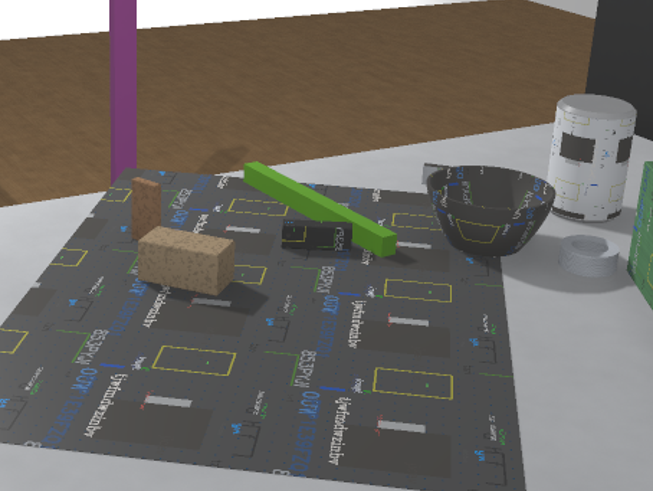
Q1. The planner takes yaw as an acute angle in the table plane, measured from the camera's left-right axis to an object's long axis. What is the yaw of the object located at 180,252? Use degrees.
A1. 18°

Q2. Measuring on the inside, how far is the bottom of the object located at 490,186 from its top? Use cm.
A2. 4.8 cm

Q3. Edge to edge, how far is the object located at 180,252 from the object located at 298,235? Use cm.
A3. 8.0 cm

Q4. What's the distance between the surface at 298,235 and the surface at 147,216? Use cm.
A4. 13.3 cm

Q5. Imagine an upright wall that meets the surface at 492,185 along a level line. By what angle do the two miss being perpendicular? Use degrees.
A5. 71°

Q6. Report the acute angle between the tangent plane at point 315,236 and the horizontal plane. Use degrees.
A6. 90°

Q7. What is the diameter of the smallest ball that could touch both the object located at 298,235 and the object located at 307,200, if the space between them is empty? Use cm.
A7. 0.6 cm

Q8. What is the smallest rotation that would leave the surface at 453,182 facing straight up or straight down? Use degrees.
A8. 73°

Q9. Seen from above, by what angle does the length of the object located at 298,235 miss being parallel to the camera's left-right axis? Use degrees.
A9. 1°

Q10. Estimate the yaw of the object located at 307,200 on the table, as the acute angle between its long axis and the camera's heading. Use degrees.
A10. 38°

